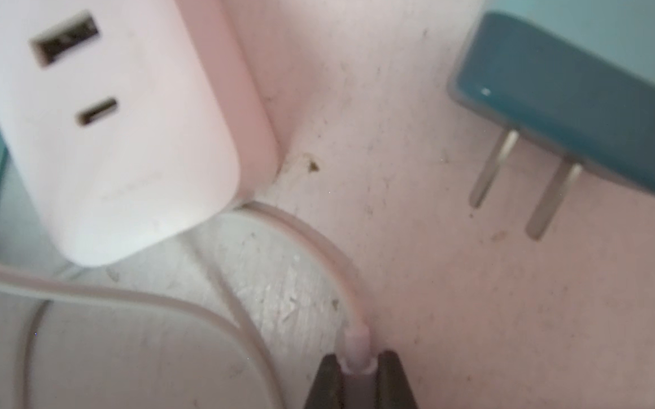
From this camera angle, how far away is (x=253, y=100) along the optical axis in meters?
0.089

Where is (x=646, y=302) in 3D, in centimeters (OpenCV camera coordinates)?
(7.4, 2.1, 8.3)

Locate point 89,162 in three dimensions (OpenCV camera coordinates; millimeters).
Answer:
(-47, -8, 80)

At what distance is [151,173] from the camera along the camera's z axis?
0.078 meters

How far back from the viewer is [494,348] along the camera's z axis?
94mm

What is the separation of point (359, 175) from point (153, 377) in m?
0.081

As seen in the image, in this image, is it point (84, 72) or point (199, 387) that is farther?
point (199, 387)

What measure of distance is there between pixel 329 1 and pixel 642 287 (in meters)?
0.094

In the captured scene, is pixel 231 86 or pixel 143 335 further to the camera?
pixel 143 335

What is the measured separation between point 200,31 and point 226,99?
14mm

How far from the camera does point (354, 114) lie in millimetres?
88

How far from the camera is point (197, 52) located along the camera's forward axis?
2.89 inches

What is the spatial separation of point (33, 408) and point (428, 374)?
0.120m

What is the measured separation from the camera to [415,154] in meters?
0.087

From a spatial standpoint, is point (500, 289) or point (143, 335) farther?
point (143, 335)

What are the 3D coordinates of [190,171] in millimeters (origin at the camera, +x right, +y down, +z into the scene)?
(-26, -6, 77)

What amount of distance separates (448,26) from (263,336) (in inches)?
3.42

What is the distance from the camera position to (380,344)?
0.101 meters

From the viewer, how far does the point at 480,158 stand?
84 millimetres

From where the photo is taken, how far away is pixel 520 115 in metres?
0.058

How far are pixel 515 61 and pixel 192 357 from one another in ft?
0.352
